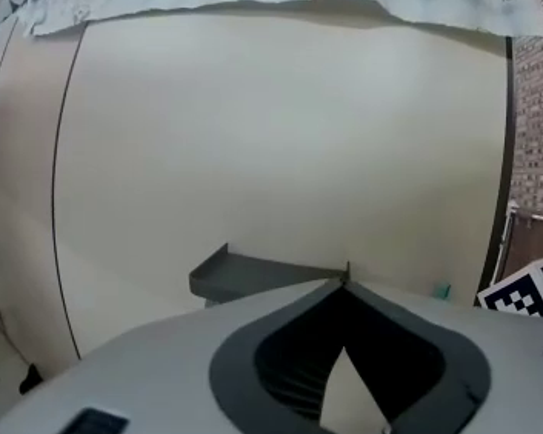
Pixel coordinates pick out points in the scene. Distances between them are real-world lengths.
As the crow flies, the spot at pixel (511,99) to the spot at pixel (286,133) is 14.0 inches.
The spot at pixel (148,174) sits 15.1 inches from the camera.
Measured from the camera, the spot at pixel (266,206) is 13.1 inches away.
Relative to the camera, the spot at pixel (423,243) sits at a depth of 11.1 inches.
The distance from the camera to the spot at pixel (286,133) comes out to 12.0 inches.
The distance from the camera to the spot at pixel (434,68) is 8.8 inches.
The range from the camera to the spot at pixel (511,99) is 7.7 inches.
